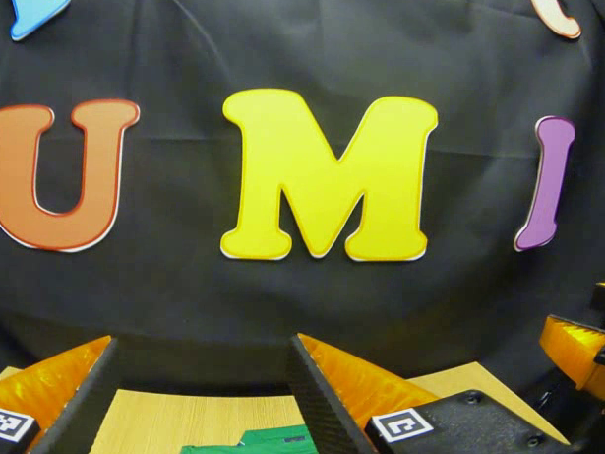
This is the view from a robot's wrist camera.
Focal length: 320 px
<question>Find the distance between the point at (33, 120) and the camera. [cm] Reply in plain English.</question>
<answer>Close to 18.3 centimeters.</answer>
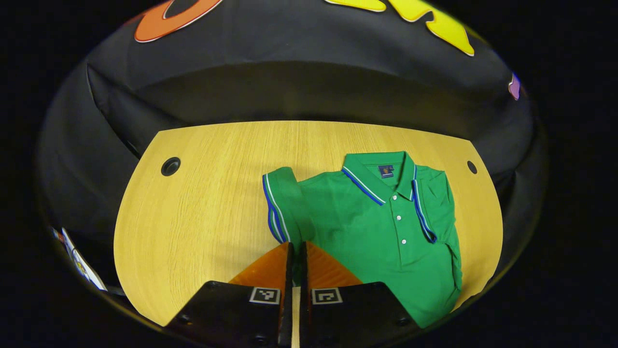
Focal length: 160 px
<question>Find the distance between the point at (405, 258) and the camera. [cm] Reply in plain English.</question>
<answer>Close to 20.2 centimeters.</answer>
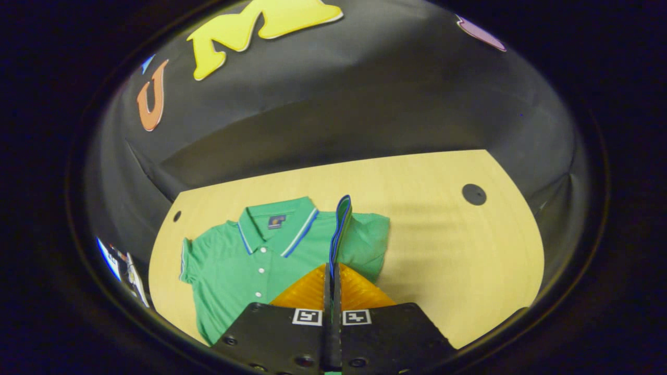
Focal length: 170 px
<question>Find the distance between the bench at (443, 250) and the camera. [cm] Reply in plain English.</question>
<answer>Close to 19.4 centimeters.</answer>
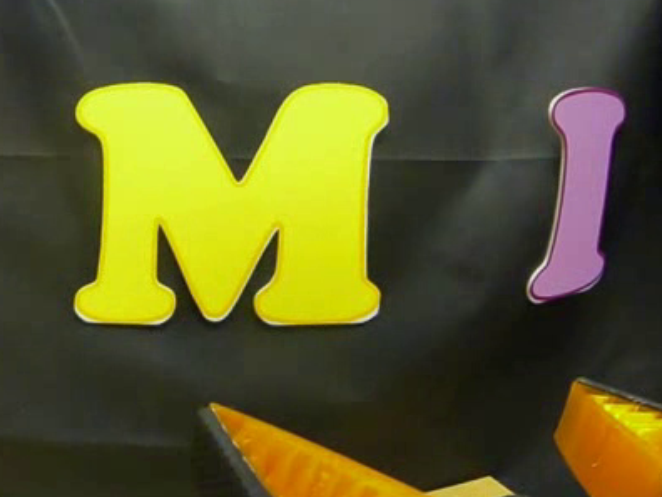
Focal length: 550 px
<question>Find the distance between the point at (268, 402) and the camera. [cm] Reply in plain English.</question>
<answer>Close to 43.0 centimeters.</answer>
